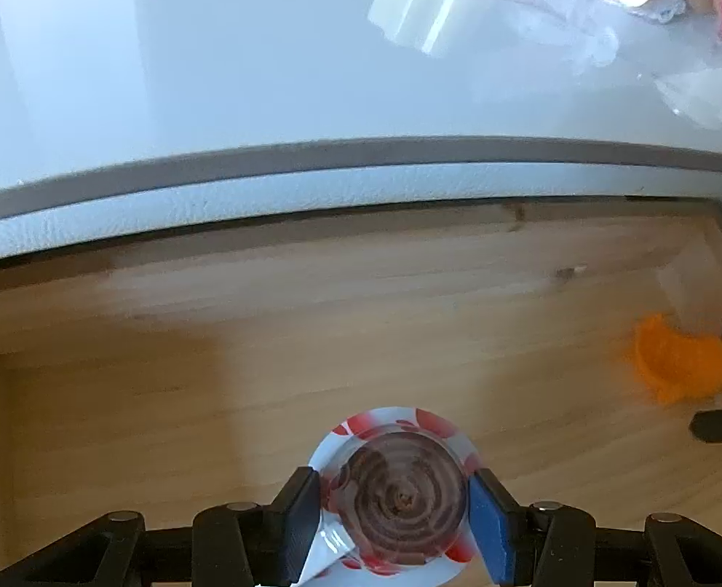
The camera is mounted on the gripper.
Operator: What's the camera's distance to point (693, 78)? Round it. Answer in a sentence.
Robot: Along the camera's viewing axis, point (693, 78) is 16 cm out.
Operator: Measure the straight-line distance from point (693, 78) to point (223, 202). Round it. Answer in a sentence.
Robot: The direct distance between point (693, 78) and point (223, 202) works out to 17 cm.
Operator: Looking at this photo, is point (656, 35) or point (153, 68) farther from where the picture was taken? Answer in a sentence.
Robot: Comparing point (153, 68) and point (656, 35), the more distant object is point (656, 35).
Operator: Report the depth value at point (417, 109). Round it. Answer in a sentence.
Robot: Point (417, 109) is at a depth of 11 cm.
